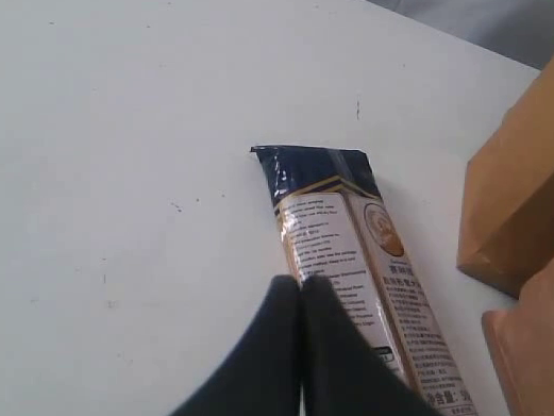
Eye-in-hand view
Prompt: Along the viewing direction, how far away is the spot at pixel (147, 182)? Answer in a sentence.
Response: The estimated depth of the spot at pixel (147, 182) from the camera is 34.9 cm.

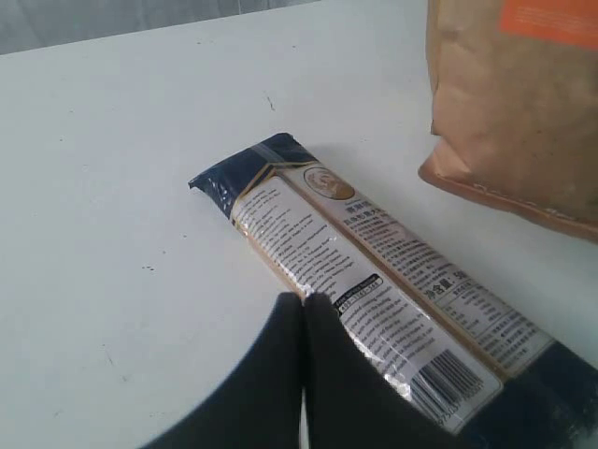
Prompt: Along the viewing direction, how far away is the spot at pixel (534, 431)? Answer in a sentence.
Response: The estimated depth of the spot at pixel (534, 431) from the camera is 19.7 cm.

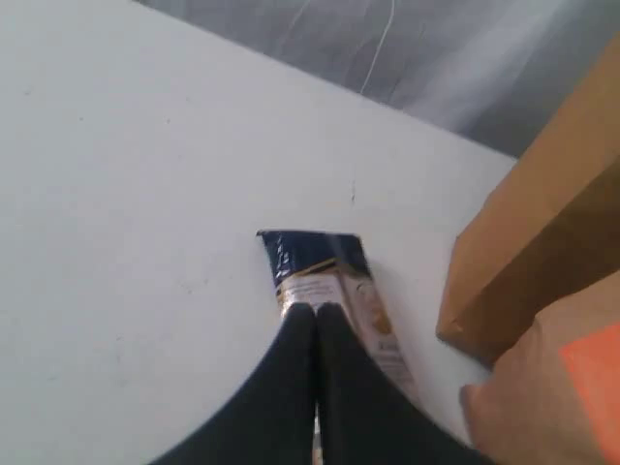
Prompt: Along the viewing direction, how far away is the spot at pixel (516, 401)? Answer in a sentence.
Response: The estimated depth of the spot at pixel (516, 401) from the camera is 31.7 cm.

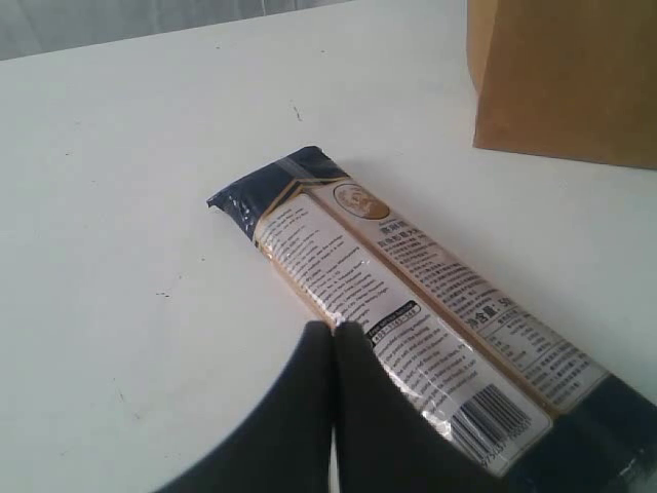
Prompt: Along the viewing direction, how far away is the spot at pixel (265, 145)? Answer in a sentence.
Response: The estimated depth of the spot at pixel (265, 145) from the camera is 44.8 cm.

